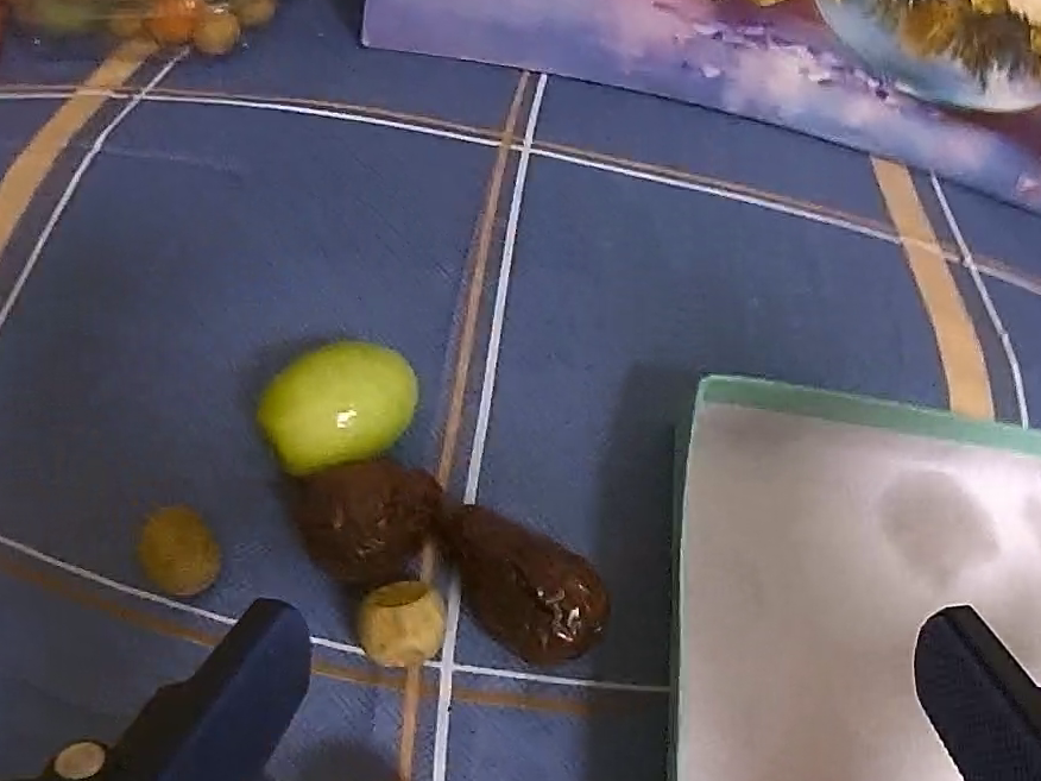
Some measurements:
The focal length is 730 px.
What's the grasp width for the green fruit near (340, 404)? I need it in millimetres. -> 35 millimetres.
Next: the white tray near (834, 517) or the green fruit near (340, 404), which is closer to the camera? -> The green fruit.
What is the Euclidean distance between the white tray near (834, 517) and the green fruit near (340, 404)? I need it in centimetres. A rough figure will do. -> 17 centimetres.
